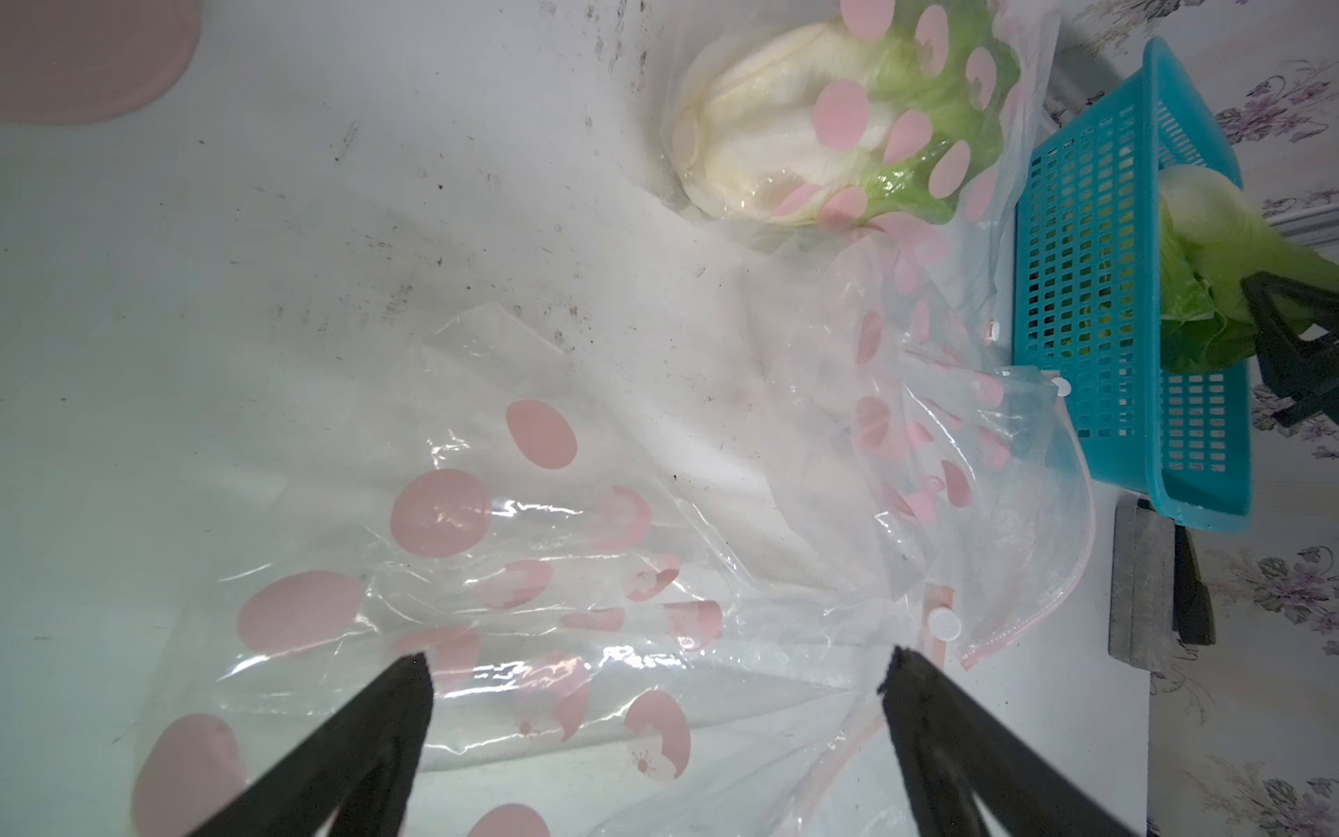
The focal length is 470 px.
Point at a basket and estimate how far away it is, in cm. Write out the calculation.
Position in the image: (1109, 161)
Edges: (1120, 86), (1136, 491)
Apparent span = √((1136 − 1120)² + (491 − 86)²) = 405 px
Physical span ≈ 30.0 cm
Distance = focal length × physical span / apparent span = 470 × 30.0 / 405 = 34.8 cm
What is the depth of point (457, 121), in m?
0.208
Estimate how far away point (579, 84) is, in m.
0.236
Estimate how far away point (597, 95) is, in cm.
24.1
